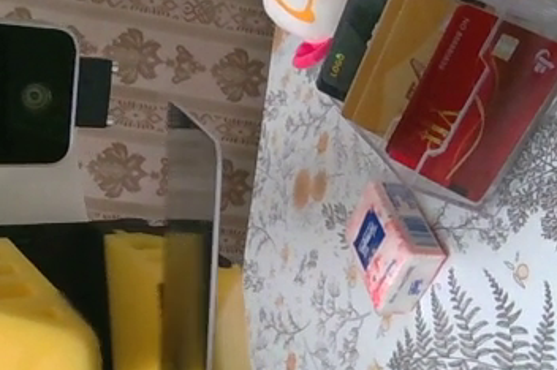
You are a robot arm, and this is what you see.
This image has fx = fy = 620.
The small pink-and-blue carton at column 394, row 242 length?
Roughly 0.082 meters

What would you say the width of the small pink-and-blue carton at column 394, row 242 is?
Roughly 0.054 meters

